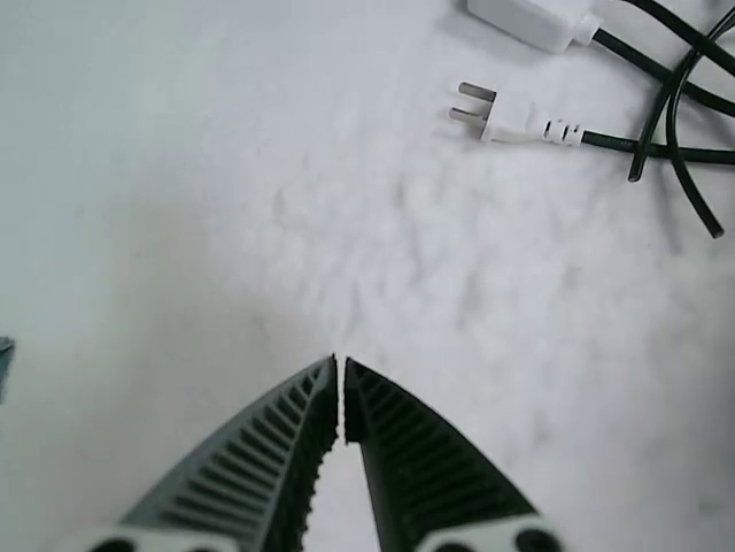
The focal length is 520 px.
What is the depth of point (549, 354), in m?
0.18
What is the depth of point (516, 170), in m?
0.21
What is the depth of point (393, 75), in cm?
22.9
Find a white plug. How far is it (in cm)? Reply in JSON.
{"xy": [547, 23], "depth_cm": 21.0}
